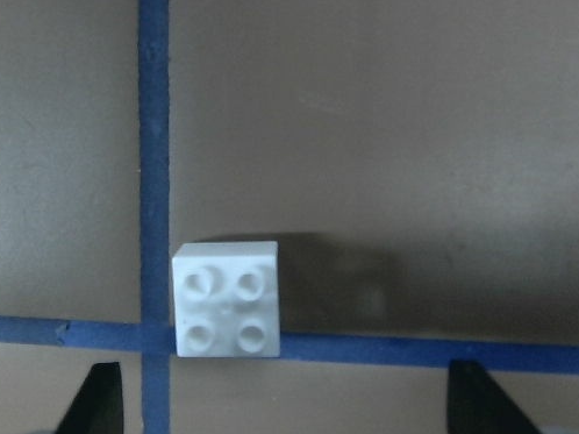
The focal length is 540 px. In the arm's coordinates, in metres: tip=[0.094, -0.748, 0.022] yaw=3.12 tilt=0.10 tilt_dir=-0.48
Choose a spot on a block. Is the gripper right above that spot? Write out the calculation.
Block: pixel (226, 290)
Where the gripper would land: (289, 337)
Error right in the image ≈ -0.019 m
Error up in the image ≈ 0.024 m
Image right, in the arm's axes = (cos(yaw), sin(yaw)) = (cos(3.12), sin(3.12)) = (-1.000, 0.022)
Image up, in the arm's axes = (-sin(yaw), cos(yaw)) = (-0.022, -1.000)
Move = error right * image right + error up * image up = -0.019 * (-1.000, 0.022) + 0.024 * (-0.022, -1.000) = (0.018, -0.024) m
Goal = tip + move = (0.094, -0.748) + (0.018, -0.024) = (0.112, -0.772) m
Distance to move = sqrt(0.018^2 + (-0.024)^2) = 0.030 m
Lined up (within 0.02 m)? 0.030 >= 0.02, so no
